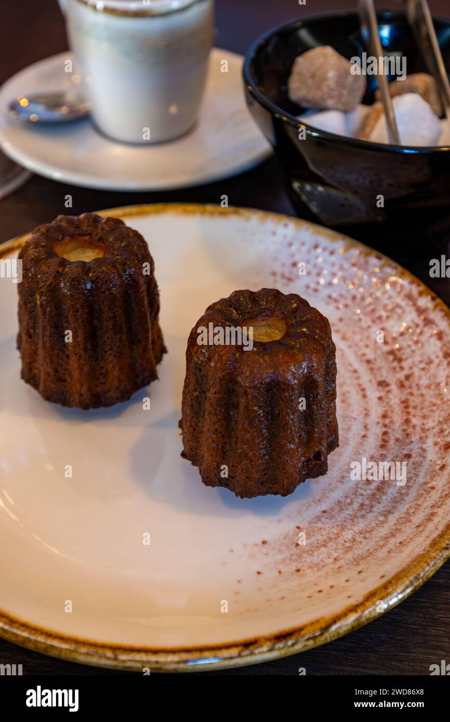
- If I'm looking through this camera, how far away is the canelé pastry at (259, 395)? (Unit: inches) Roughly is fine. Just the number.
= 13
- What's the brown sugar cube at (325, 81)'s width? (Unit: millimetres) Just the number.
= 24
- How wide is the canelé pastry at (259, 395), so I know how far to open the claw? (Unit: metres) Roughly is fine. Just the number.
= 0.05
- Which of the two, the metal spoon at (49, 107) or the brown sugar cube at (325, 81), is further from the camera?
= metal spoon
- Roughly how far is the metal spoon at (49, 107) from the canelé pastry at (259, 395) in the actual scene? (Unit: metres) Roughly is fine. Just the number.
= 0.23
